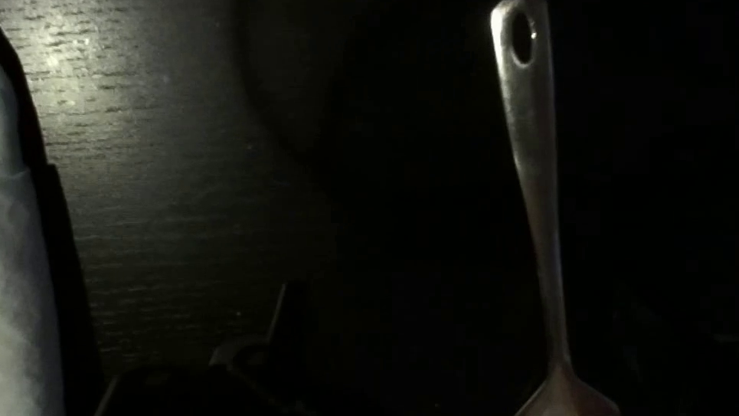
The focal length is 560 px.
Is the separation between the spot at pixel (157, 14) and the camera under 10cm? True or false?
false
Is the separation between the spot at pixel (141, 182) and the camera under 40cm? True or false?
true
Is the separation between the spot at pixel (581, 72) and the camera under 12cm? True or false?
false
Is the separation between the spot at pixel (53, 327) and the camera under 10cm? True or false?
false
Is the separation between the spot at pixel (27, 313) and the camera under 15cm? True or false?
false
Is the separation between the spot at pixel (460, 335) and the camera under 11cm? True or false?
false
